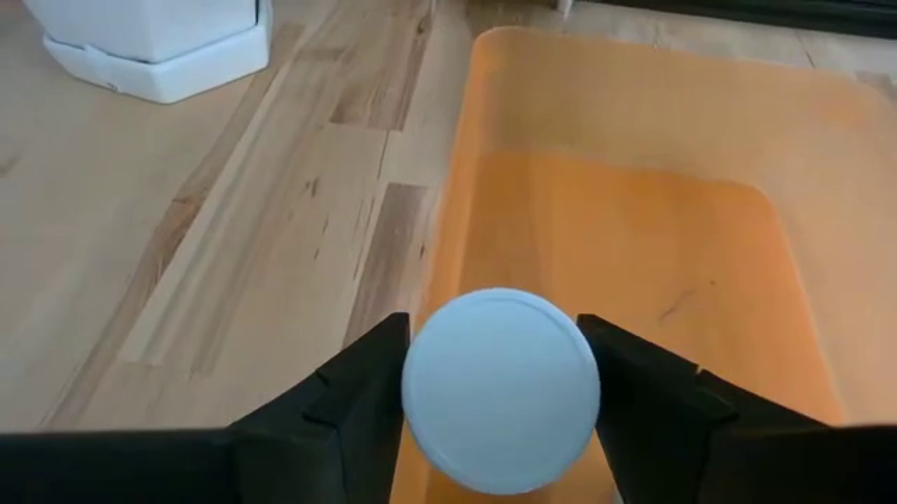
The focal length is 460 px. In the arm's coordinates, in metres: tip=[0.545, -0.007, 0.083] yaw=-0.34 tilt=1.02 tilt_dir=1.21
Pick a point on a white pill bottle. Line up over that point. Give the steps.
White pill bottle: pixel (501, 389)
Going straight down, the gripper lands at: (472, 432)
Error right in the image ≈ -0.003 m
Error up in the image ≈ -0.022 m (as if seen from straight overhead; perspective puts the point's pixel above the landing spot)
Image right, in the arm's axes = (cos(yaw), sin(yaw)) = (cos(-0.34), sin(-0.34)) = (0.943, -0.333)
Image up, in the arm's axes = (-sin(yaw), cos(yaw)) = (0.333, 0.943)
Move = error right × image right + error up × image up = -0.003 × (0.943, -0.333) + (-0.022) × (0.333, 0.943) = (-0.010, -0.020) m
Target = tip + move = (0.545, -0.007) + (-0.010, -0.020) = (0.535, -0.027) m
Length of the move = √((-0.010)² + (-0.020)²) = 0.022 m
Lined up before moving (within 0.02 m)? 0.022 ≥ 0.02, so no
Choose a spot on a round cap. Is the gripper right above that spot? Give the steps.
Round cap: pixel (501, 336)
Going straight down, the gripper lands at: (472, 432)
Error right in the image ≈ -0.003 m
Error up in the image ≈ -0.014 m (as if seen from straight overhead; perspective puts the point's pixel above the landing spot)
Image right, in the arm's axes = (cos(yaw), sin(yaw)) = (cos(-0.34), sin(-0.34)) = (0.943, -0.333)
Image up, in the arm's axes = (-sin(yaw), cos(yaw)) = (0.333, 0.943)
Move = error right × image right + error up × image up = -0.003 × (0.943, -0.333) + (-0.014) × (0.333, 0.943) = (-0.007, -0.012) m
Target = tip + move = (0.545, -0.007) + (-0.007, -0.012) = (0.538, -0.019) m
Length of the move = √((-0.007)² + (-0.012)²) = 0.014 m
Lined up (within 0.02 m)? 0.014 < 0.02, so yes
